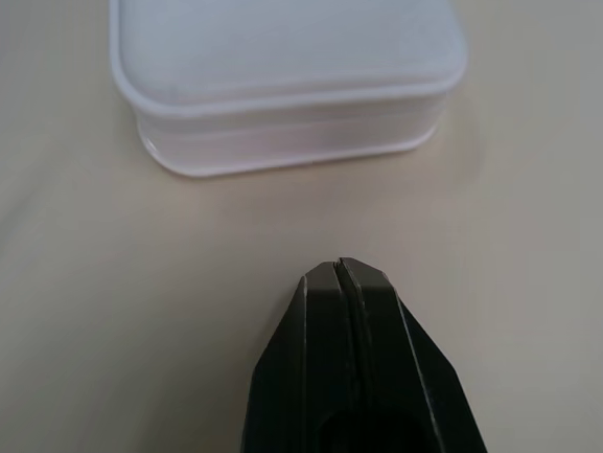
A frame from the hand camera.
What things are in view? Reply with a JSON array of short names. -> ["box-like container", "gripper", "plain flat surface"]
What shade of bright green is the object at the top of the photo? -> It isn't green; it's white.
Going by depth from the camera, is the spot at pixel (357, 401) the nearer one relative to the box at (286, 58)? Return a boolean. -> True
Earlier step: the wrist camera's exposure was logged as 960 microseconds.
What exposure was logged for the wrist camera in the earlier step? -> 960 microseconds
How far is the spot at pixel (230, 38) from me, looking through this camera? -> About 90 mm.
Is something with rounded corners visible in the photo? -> Yes, near the top.
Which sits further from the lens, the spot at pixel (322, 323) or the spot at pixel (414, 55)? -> The spot at pixel (414, 55).
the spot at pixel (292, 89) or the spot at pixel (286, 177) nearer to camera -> The spot at pixel (292, 89).
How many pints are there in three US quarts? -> Three US quarts equal six US pints.
